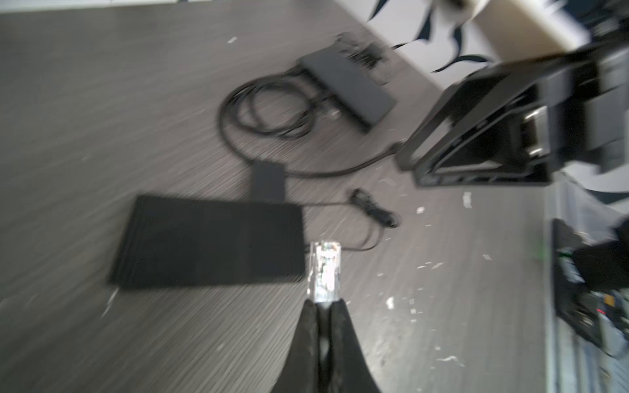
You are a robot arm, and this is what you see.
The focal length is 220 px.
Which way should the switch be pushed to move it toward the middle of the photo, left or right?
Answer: Right
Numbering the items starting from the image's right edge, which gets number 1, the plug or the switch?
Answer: The plug
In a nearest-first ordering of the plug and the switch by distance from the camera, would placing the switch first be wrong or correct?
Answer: Wrong
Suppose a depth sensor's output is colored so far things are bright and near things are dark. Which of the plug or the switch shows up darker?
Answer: The plug
